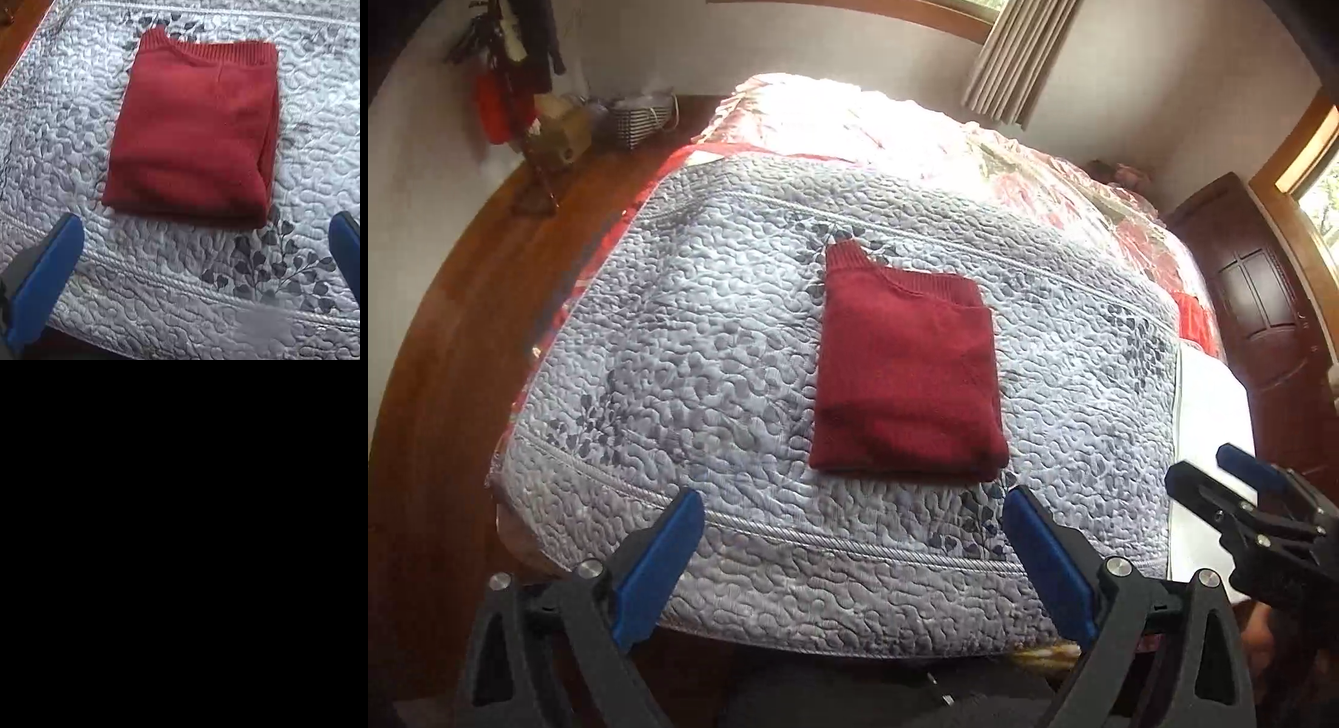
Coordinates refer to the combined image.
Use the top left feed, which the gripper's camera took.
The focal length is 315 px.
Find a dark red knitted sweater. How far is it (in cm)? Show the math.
Location: (198, 128)
Edges: (118, 117), (277, 139)
Apparent size = sqrt((277 - 118)^2 + (139 - 117)^2) = 161 px
Real size ≈ 24.1 cm
Distance = focal length * real size / apparent size = 315 * 24.1 / 161 = 47.2 cm
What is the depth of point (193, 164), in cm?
42.0
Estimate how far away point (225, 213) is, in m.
0.398
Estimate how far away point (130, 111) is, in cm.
47.9
